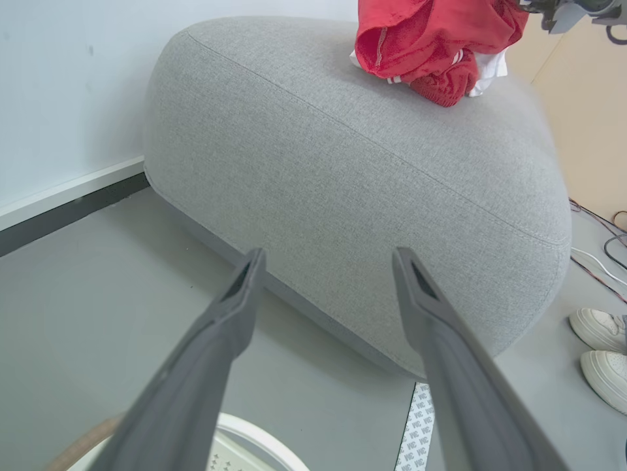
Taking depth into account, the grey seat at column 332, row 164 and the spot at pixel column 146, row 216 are 374 mm apart.
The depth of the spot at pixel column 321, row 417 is 405 mm.
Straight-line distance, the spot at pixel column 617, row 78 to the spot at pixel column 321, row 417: 1404 mm.
